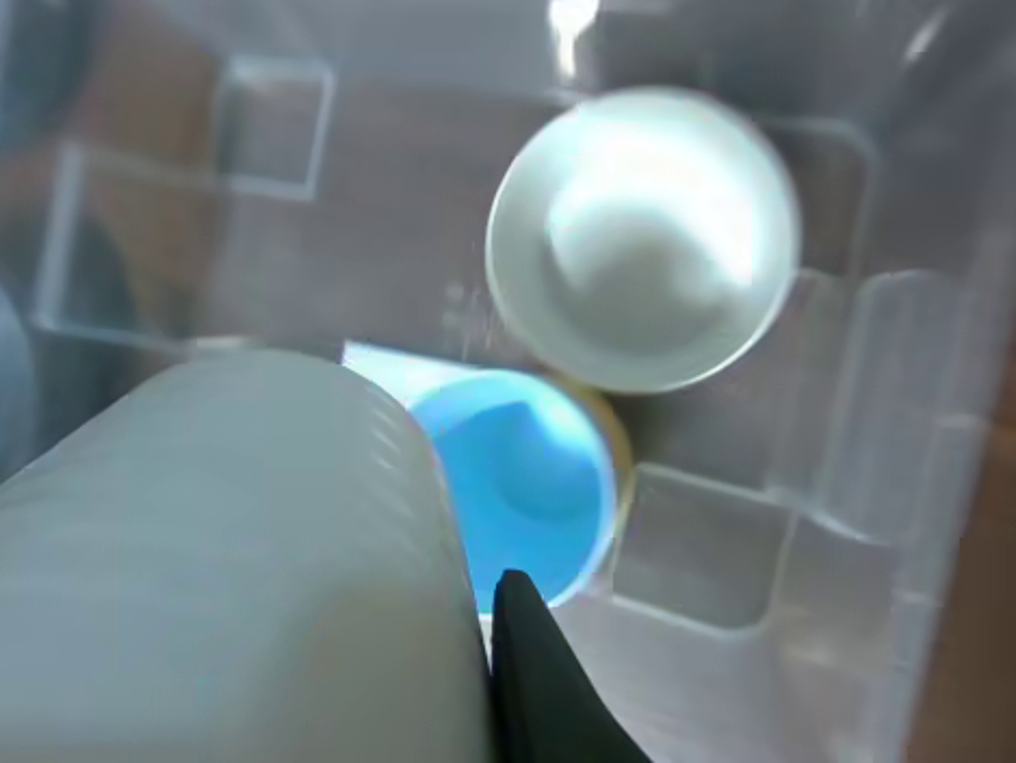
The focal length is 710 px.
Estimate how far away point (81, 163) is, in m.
0.340
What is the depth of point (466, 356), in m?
0.371
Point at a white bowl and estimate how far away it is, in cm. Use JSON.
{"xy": [644, 224], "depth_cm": 32.2}
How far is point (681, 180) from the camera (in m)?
0.288
